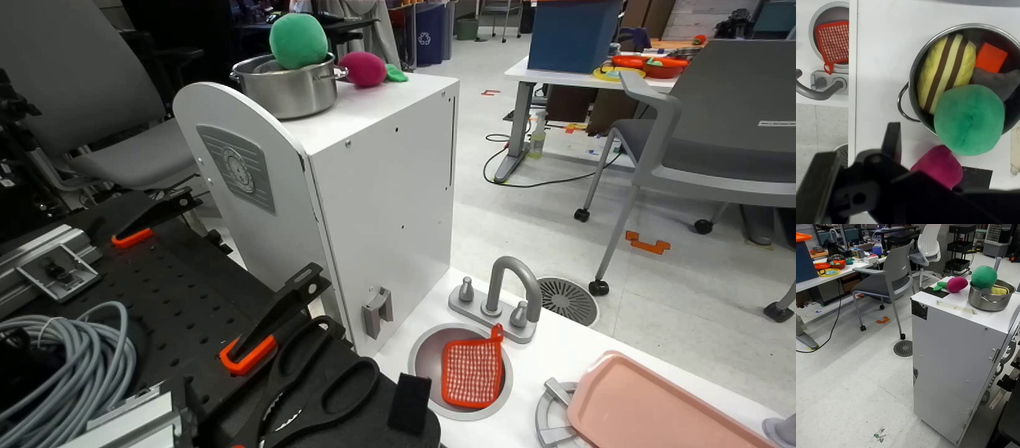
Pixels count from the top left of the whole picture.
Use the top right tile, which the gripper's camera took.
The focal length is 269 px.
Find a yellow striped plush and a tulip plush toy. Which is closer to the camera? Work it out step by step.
Yellow striped plush: at (945, 70), depth ~ 26.7 cm
Tulip plush toy: at (939, 165), depth ~ 30.7 cm
Depths: 26.7 < 30.7
Answer: yellow striped plush
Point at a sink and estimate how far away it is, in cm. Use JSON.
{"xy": [813, 31], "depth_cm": 67.5}
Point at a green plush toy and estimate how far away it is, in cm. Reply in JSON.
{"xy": [969, 119], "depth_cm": 22.7}
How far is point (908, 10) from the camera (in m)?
0.296
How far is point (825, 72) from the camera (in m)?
0.690
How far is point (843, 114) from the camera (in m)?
1.197
